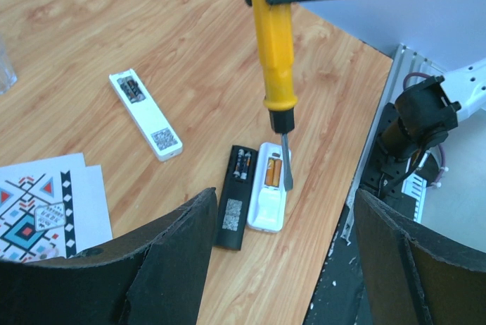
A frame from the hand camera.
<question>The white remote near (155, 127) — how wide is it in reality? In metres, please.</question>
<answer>approximately 0.037 metres</answer>
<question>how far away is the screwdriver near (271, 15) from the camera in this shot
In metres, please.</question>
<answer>approximately 0.133 metres</answer>
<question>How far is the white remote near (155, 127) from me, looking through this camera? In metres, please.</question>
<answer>approximately 0.411 metres</answer>
